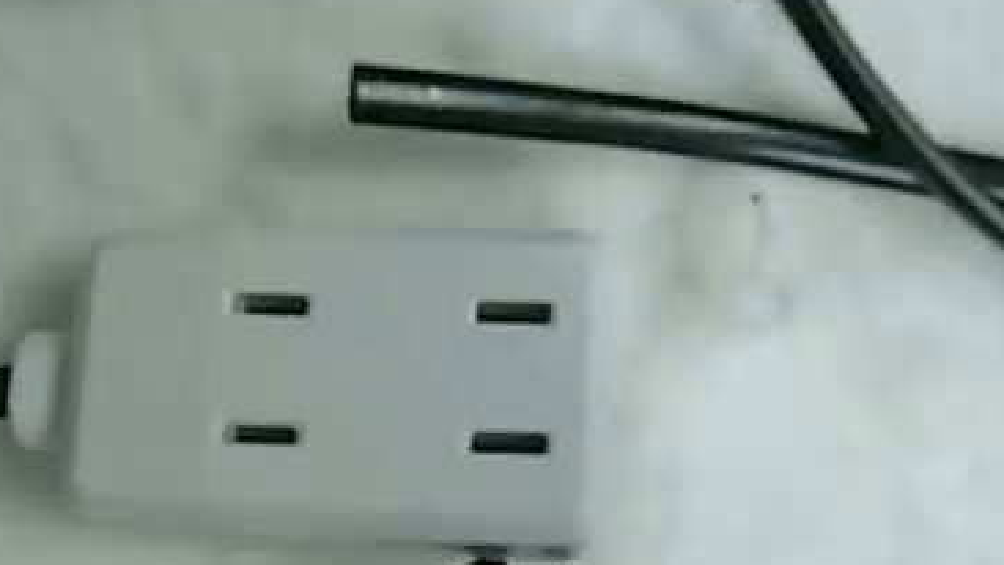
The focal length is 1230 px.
the socket block estimated length	5 centimetres
the socket block grip opening	3 centimetres
